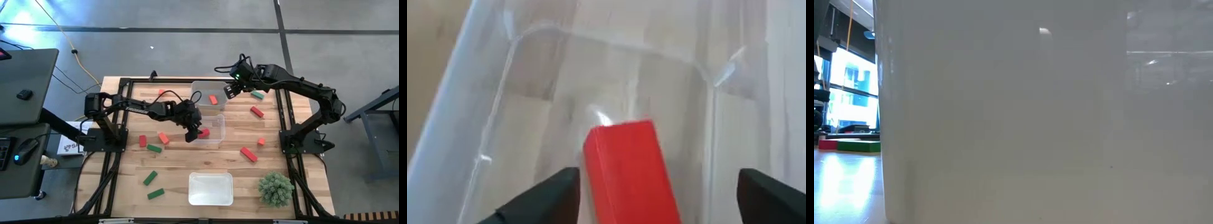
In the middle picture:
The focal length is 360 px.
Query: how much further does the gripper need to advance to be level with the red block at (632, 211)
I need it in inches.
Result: 1.4 inches
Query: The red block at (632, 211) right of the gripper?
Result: No
